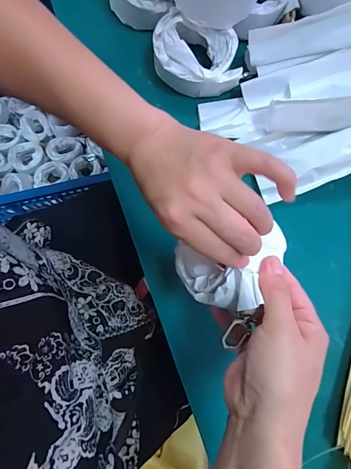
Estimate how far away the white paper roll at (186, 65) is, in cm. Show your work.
Opposite edges: (154, 68), (243, 69)
Physical size ~ 10.4 cm
Apparent size = sqrt((243 - 154)**2 + (69 - 68)**2) = 89 px
Focal length ~ 340 px
Distance from the camera = focal length * physical size / apparent size = 340 * 10.4 / 89 = 39.7 cm
